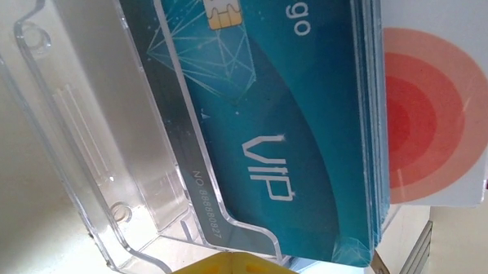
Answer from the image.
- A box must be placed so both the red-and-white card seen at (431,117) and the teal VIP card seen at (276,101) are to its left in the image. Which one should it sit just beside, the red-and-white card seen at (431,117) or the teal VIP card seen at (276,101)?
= the red-and-white card
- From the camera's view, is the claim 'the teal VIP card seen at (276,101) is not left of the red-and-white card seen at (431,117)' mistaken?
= yes
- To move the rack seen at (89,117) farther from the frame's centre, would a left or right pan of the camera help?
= right
